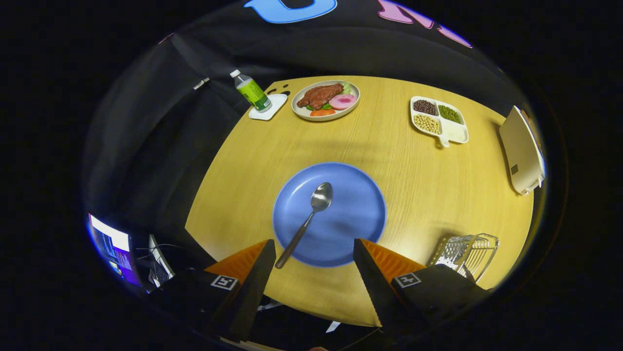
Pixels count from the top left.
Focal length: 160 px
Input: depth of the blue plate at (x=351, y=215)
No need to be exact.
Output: That's 0.26 metres.
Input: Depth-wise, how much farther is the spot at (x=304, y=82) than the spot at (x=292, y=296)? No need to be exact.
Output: About 0.29 metres.
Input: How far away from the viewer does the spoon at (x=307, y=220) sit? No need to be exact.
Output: Somewhere near 0.28 metres.
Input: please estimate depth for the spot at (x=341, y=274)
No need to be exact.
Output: Somewhere near 0.23 metres.
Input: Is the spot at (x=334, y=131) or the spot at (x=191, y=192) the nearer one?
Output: Should be the spot at (x=334, y=131).
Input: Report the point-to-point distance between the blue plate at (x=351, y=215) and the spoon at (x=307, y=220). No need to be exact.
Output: Somewhere around 0.08 metres.
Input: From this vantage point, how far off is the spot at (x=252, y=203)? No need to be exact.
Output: Roughly 0.35 metres.
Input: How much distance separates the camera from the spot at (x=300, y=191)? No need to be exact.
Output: Estimated at 0.31 metres.
